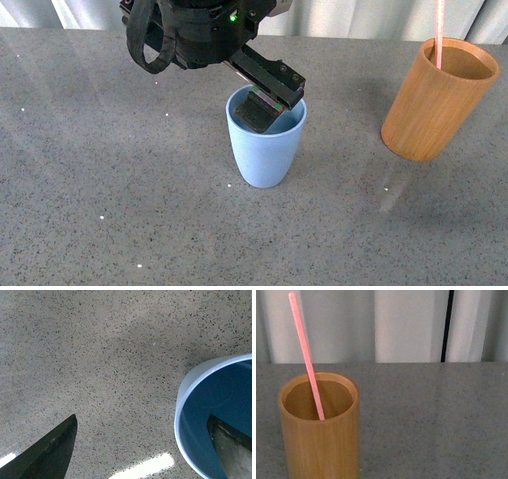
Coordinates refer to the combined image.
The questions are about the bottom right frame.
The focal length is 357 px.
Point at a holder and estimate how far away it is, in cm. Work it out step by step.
Position in the image: (319, 461)
Edge pixels: (284, 441), (359, 441)
Apparent size = 359 - 284 = 75 px
True size ≈ 7.6 cm
Depth = focal length · true size / apparent size = 357 · 7.6 / 75 = 36.2 cm
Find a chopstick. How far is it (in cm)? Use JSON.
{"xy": [304, 353], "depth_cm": 37.9}
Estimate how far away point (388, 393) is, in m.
0.570
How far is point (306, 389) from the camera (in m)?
0.386
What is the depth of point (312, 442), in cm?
33.5
